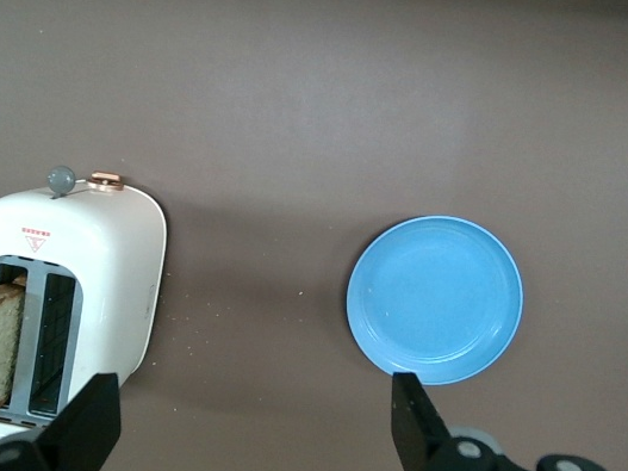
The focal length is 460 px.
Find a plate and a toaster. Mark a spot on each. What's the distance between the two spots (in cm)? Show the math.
Plate: at (434, 297), depth: about 53.8 cm
Toaster: at (85, 239), depth: about 37.6 cm
Gap in the image plane: about 34.6 cm
Depth gap = 53.8 - 37.6 = 16.2 cm
Straight-line distance = sqrt(gap in the image plane^2 + depth gap^2) = sqrt(34.6^2 + 16.2^2) = 38.2 cm
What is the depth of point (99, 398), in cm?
13.5
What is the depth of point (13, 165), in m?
0.53
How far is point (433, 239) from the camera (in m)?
0.53
